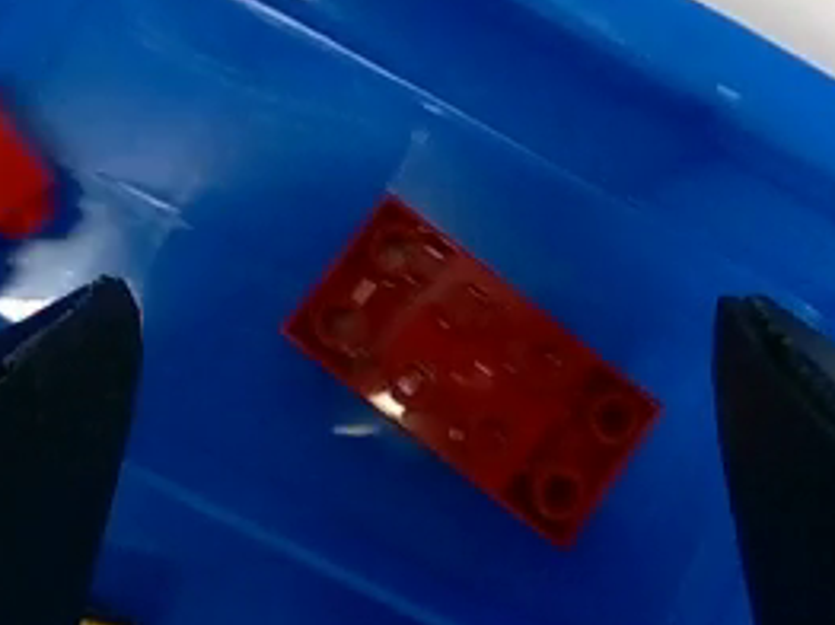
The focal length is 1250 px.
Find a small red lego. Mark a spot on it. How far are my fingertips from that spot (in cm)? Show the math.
Where the fingertips would meet: at (420, 312), depth: about 14.9 cm
Small red lego: at (406, 323), depth: about 22.0 cm
Ahead = object depth - fingertip depth = 22.0 - 14.9 = 7.1 cm
Right of the fingertips: about -0.5 cm
Down from the fingertips: about 1.0 cm
Distance = sqrt(ahead^2 + right^2 + down^2) = sqrt(7.1^2 + (-0.5)^2 + 1.0^2) = 7.2 cm
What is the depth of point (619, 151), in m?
0.215
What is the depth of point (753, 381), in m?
0.134
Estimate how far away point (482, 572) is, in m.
0.234
